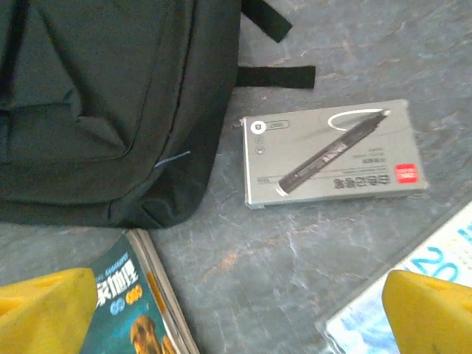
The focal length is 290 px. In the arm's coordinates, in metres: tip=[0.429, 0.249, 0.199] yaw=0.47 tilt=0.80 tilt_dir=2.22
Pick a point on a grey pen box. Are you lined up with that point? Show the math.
Grey pen box: at (332, 155)
Where the gripper would land if lowered vertically: (276, 276)
Gap right in the image ≈ 0.056 m
Gap up in the image ≈ 0.099 m
Image right, in the arm's axes = (cos(yaw), sin(yaw)) = (cos(0.47), sin(0.47)) = (0.892, 0.453)
Image up, in the arm's axes = (-sin(yaw), cos(yaw)) = (-0.453, 0.892)
Move = gap right * image right + gap up * image up = 0.056 * (0.892, 0.453) + 0.099 * (-0.453, 0.892) = (0.005, 0.114) m
New position = tip + move = (0.429, 0.249) + (0.005, 0.114) = (0.434, 0.363) m
Length of the move = sqrt(0.005^2 + 0.114^2) = 0.114 m
Lined up (within 0.02 m)? 0.114 >= 0.02, so no
